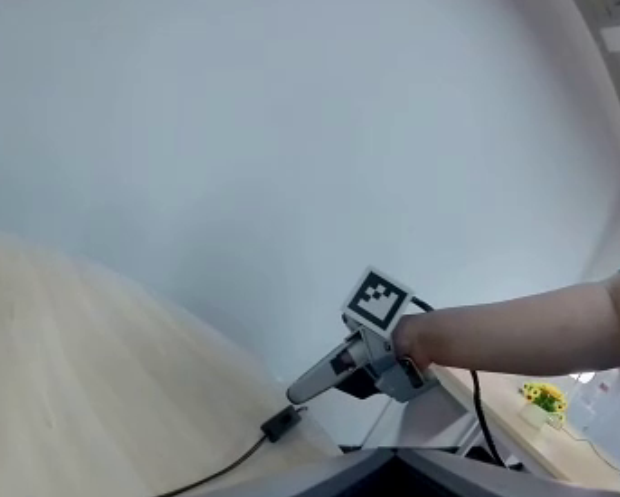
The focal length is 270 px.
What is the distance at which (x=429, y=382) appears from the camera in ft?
0.906

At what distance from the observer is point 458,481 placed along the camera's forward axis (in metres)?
0.052

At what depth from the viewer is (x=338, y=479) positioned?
0.209 feet

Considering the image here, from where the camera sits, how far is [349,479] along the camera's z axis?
2.47 inches

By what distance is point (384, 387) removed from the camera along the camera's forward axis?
28.6 cm

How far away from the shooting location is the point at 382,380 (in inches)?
11.29
